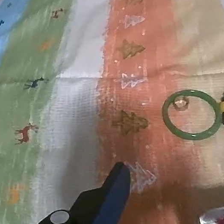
Q1. Estimate the distance that separates the spot at (136, 108) and the striped cloth at (29, 60). I need it in centimeters.
A1. From the spot at (136, 108) to the striped cloth at (29, 60) it is 19.6 cm.

Q2. Estimate the distance that separates the spot at (1, 147) and the spot at (31, 1). I need it in centimeters.
A2. From the spot at (1, 147) to the spot at (31, 1) it is 32.2 cm.

Q3. Estimate the distance that separates the spot at (77, 19) and the spot at (140, 155). I need it in centimeters.
A3. From the spot at (77, 19) to the spot at (140, 155) it is 27.2 cm.

Q4. Estimate the distance that separates the spot at (97, 33) and the spot at (118, 100). I need it in centimeters.
A4. From the spot at (97, 33) to the spot at (118, 100) it is 13.8 cm.

